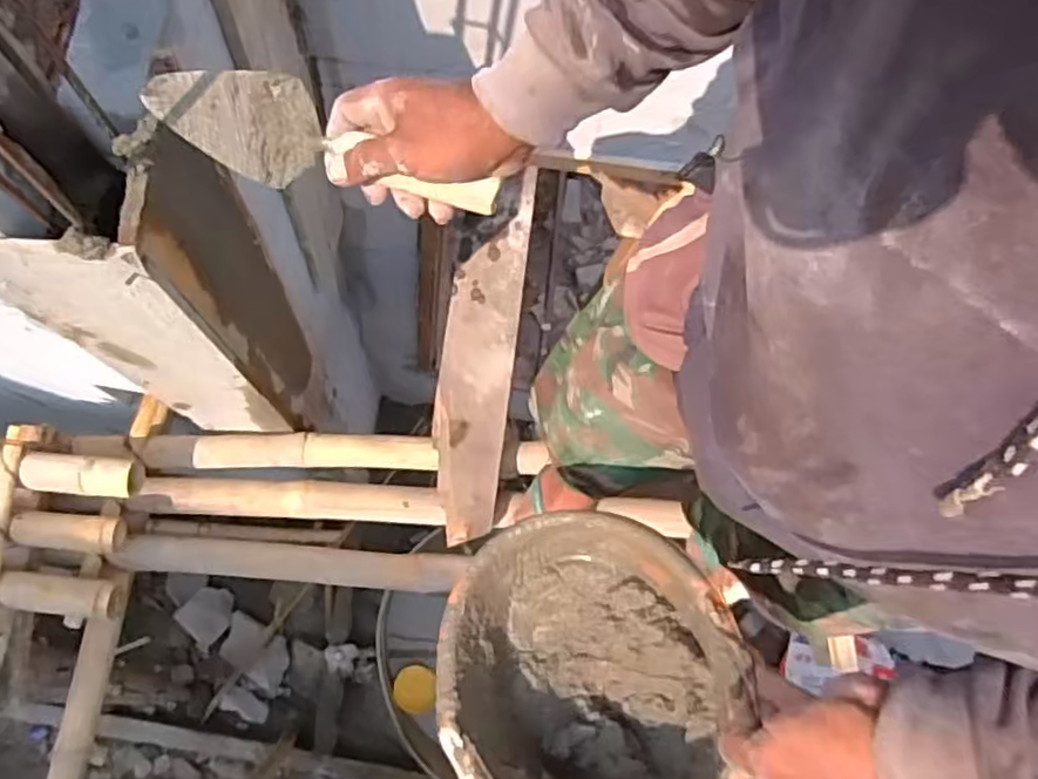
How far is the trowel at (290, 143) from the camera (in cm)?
59.6
